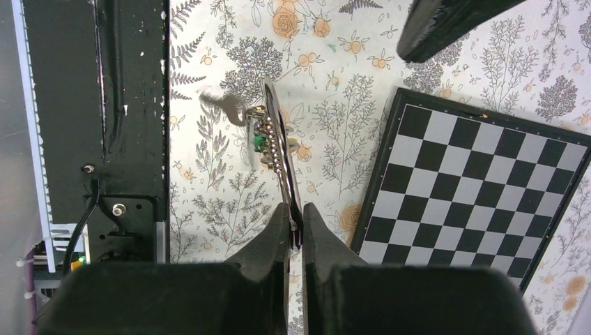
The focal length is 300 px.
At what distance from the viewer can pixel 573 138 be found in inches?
15.84

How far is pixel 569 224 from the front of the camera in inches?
18.86

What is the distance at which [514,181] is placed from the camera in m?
0.407

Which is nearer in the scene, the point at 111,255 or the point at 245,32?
the point at 245,32

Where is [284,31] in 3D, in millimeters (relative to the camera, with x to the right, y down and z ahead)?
(-15, -148, 318)

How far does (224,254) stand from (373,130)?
0.244m

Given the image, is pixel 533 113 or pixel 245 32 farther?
pixel 533 113

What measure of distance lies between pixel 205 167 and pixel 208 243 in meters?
0.099

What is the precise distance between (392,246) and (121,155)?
348mm

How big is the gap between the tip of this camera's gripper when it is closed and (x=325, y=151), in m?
0.225

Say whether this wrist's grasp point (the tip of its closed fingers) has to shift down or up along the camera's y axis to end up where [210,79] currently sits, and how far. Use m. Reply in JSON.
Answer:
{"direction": "up", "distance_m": 0.116}

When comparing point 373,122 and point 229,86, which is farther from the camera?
point 373,122

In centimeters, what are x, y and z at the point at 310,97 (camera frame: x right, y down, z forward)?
(1.4, -8.4, 34.5)

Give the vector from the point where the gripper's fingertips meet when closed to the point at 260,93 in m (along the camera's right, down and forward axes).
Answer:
(-0.041, -0.104, 0.184)

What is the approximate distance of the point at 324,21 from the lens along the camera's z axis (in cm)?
32.2

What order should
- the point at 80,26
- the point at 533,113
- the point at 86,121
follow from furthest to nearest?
the point at 533,113, the point at 86,121, the point at 80,26

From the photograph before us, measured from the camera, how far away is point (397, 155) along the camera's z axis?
0.364 metres

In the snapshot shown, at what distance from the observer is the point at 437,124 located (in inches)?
14.18

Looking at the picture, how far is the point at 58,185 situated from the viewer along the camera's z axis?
322 millimetres

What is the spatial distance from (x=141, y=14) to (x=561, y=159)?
54.6 centimetres

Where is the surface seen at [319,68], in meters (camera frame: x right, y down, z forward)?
(0.024, -0.114, 0.337)

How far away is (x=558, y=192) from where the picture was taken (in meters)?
0.427

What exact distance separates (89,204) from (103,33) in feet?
0.588

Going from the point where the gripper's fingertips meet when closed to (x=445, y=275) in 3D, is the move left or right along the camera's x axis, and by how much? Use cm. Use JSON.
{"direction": "right", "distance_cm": 1.7}

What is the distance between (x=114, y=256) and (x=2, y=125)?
171 millimetres

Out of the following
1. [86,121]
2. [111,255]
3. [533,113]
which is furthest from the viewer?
[533,113]

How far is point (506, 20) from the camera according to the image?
35.6 cm
